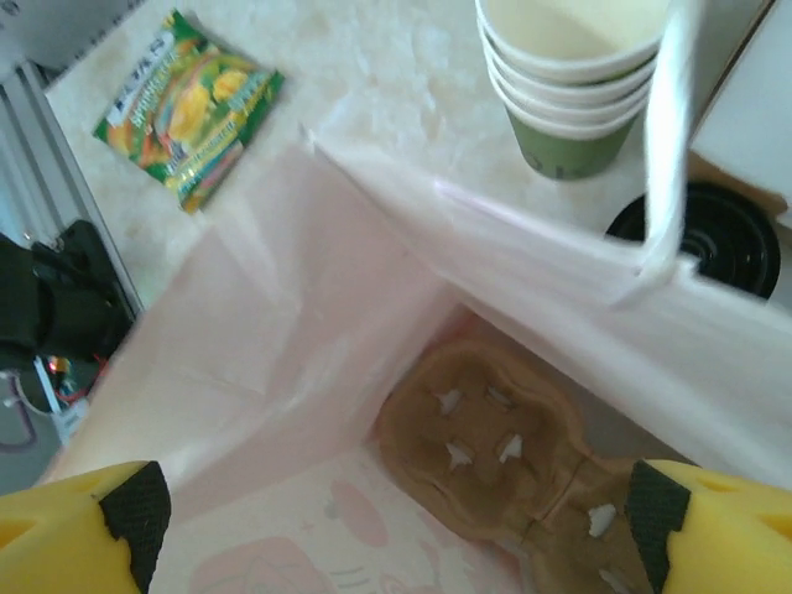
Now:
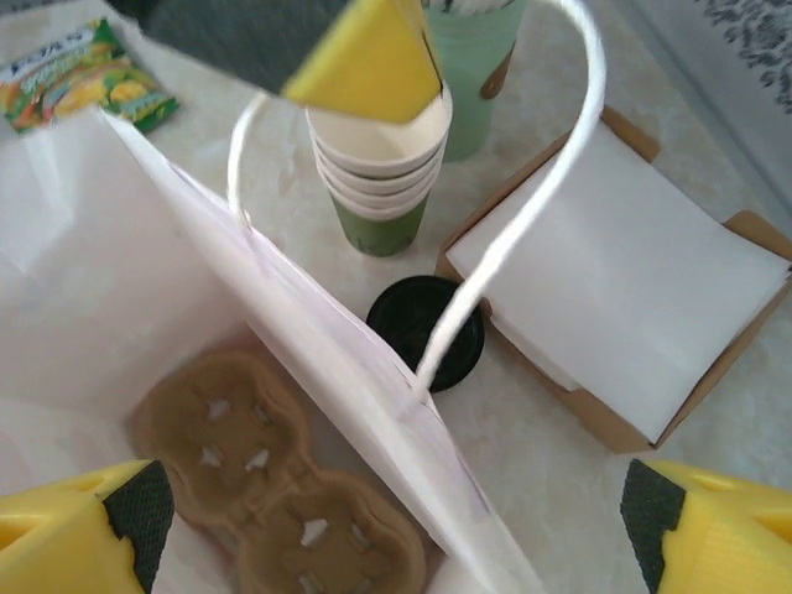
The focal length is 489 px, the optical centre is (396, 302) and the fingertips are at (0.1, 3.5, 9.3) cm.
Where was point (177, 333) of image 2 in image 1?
[402, 349]
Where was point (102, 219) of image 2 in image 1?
[330, 289]
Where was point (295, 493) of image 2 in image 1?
[581, 490]
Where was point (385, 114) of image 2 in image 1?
out of view
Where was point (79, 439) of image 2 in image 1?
[343, 494]
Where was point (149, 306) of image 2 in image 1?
[380, 344]
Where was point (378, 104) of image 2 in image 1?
out of view
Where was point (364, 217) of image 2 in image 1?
[570, 137]
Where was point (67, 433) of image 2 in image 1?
[330, 493]
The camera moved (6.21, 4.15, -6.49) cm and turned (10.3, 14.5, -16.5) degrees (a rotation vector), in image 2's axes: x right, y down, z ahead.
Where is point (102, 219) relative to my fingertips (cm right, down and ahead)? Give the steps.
Same point in image 1: (330, 289)
Lens distortion: small
Corrected for the turn = (330, 289) rotated by (-10.3, -14.5, 16.5) degrees = (191, 340)
Parallax in y = 340 - 219 = 121 px
Pixels from centre = 340 - 302 = 38 px
Depth = (focal length × move down - pixels from centre × move ahead) / parallax = (489 × 4.15 - 38 × (-6.49)) / 121 = (2029.35 - (-246.62)) / 121 = 2275.97 / 121 = 18.8 cm
Right of the camera ≈ -11.5 cm
Down from the camera ≈ -3.2 cm
From the fingertips = (right, down, depth) - fingertips = (-11.5, -3.2, 18.8) - (0.1, 3.5, 9.3) = (-11.6, -6.7, 9.5) cm
Between the fingers? no
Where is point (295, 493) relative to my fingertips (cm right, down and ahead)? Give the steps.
Same point in image 1: (581, 490)
Lens distortion: small
Corrected for the turn = (581, 490) rotated by (-10.3, -14.5, 16.5) degrees = (386, 617)
Parallax in y = 617 - 493 = 124 px
Pixels from centre = 617 - 302 = 315 px
Depth = (focal length × move down - pixels from centre × move ahead) / parallax = (489 × 4.15 - 315 × (-6.49)) / 124 = (2029.35 - (-2044.35)) / 124 = 4073.7 / 124 = 32.9 cm
Right of the camera = (x - centre x) × depth / focal length = (295 - 396) × 32.9 / 489 = -6.8 cm
Down from the camera = (y - centre y) × depth / focal length = (493 - 302) × 32.9 / 489 = 12.9 cm
From the fingertips = (right, down, depth) - fingertips = (-6.8, 12.9, 32.9) - (0.1, 3.5, 9.3) = (-6.9, 9.4, 23.6) cm
Between the fingers? no
